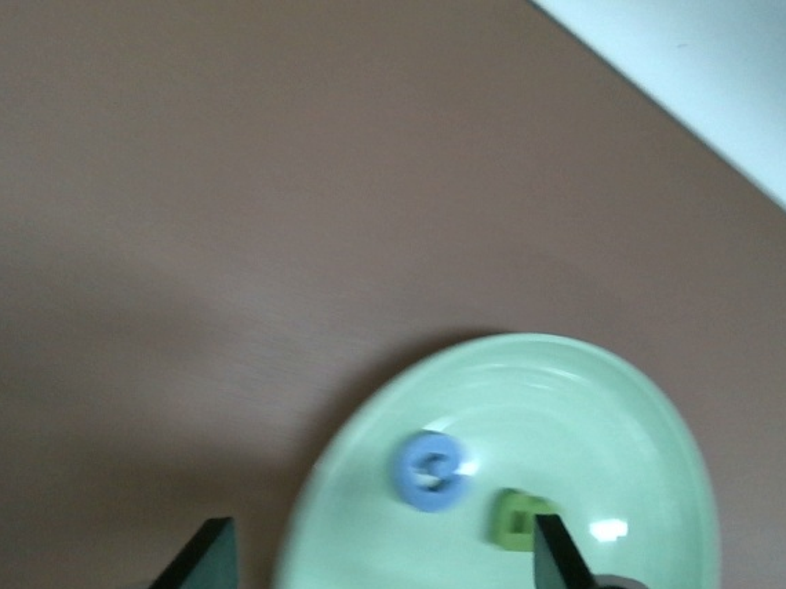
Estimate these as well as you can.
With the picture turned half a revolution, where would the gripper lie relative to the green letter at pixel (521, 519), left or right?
Right
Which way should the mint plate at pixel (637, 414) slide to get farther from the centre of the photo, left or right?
Right
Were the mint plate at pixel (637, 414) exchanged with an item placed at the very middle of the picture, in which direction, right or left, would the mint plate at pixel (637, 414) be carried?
Left
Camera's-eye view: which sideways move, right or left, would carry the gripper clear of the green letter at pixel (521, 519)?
Left
